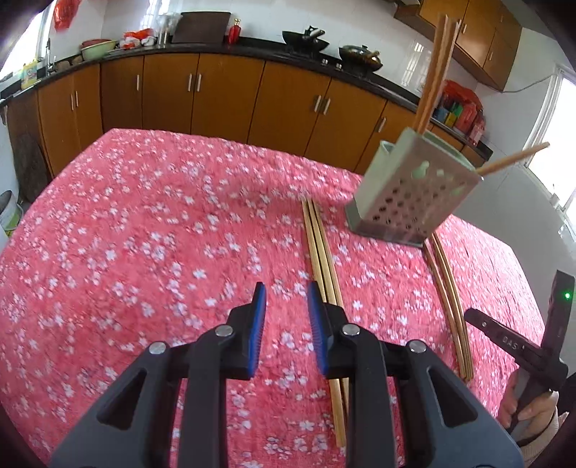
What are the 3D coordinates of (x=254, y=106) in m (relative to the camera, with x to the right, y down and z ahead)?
(-0.194, -0.761, 1.142)

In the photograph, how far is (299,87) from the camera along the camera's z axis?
1.06 meters

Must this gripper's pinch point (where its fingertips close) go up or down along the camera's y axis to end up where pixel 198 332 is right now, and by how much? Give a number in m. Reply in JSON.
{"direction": "down", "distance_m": 0.038}

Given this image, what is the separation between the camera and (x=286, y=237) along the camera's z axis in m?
0.23

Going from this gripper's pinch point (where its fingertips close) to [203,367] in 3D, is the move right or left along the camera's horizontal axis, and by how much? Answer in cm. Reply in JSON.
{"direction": "left", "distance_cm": 2.6}

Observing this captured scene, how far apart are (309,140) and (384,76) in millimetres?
1005

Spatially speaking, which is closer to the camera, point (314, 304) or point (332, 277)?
point (314, 304)

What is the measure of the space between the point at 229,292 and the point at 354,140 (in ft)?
4.62

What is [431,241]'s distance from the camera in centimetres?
31.6

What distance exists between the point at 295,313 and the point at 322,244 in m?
0.08

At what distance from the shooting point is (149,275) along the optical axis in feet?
0.52

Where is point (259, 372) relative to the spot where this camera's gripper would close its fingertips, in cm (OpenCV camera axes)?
(-2.0, 6.4, 0.7)

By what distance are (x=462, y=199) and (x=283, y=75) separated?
1178 mm

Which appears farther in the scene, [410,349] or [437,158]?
[437,158]

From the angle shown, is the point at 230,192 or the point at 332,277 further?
the point at 230,192

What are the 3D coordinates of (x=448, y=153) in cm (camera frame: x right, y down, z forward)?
(16.6, -8.4, 17.1)

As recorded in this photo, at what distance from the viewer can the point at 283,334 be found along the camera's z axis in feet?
0.53

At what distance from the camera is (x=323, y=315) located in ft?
0.29

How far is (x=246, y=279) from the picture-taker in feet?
0.61

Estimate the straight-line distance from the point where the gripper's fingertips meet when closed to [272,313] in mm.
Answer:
52

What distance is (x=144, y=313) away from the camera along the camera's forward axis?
0.14 metres

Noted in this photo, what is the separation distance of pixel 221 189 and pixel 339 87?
119.1cm

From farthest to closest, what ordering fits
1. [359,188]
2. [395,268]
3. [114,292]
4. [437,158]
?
[359,188] > [395,268] > [437,158] > [114,292]

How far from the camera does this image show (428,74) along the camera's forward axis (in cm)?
11.0

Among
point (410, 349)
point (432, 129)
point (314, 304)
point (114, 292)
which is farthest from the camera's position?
point (432, 129)

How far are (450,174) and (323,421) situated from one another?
26.7 centimetres

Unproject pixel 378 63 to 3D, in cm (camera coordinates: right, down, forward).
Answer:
(60.8, -114.0, 105.0)
